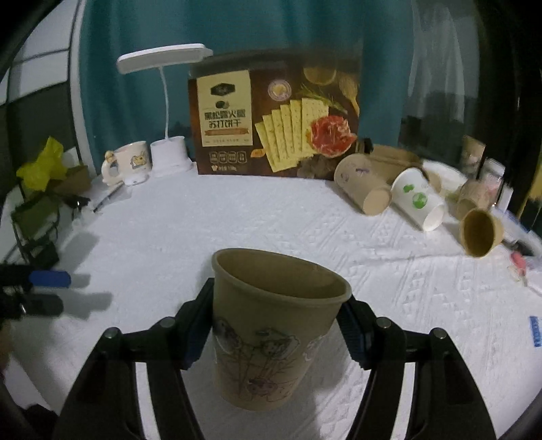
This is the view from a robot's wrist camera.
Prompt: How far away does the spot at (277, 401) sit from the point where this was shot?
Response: 3.3 inches

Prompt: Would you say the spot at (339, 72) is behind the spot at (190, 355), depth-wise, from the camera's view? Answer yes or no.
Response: yes

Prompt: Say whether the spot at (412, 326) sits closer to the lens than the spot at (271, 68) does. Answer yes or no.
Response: yes

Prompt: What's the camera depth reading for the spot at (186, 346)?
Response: 2.5 inches

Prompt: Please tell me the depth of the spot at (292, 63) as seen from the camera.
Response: 10.9 inches

